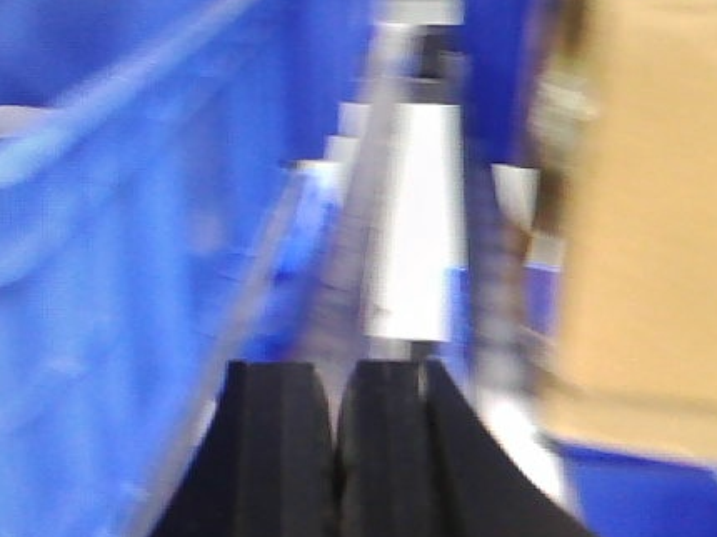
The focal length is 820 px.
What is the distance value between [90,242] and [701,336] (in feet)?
0.73

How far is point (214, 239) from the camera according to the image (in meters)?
0.43

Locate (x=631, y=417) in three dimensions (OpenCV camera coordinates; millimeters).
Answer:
(112, 61, 351)

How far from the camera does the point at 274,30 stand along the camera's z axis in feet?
1.68

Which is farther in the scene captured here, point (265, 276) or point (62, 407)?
point (265, 276)

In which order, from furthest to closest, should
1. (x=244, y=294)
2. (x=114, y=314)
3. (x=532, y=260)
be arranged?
(x=244, y=294)
(x=532, y=260)
(x=114, y=314)

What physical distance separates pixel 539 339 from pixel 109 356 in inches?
7.08

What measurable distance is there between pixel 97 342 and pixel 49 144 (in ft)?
0.27

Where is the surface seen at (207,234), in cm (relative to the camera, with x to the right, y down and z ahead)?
(-7.5, -1.7, 41.0)

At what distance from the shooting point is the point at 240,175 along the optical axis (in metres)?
0.47

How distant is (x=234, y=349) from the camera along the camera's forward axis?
17.02 inches

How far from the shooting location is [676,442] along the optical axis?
35.3 centimetres

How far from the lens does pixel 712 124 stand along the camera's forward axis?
0.28 metres

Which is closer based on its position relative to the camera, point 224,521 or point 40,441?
point 224,521

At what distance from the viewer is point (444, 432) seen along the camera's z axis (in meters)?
0.10

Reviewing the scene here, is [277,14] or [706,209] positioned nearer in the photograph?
[706,209]

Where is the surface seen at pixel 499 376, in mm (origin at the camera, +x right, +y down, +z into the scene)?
(69, 52, 411)

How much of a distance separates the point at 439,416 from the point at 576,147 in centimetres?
21.9

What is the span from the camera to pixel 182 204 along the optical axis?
0.36 meters

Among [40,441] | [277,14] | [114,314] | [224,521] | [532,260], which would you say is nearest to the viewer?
[224,521]

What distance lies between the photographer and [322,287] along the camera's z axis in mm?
437

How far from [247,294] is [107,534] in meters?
0.19

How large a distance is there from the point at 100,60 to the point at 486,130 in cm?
30.6
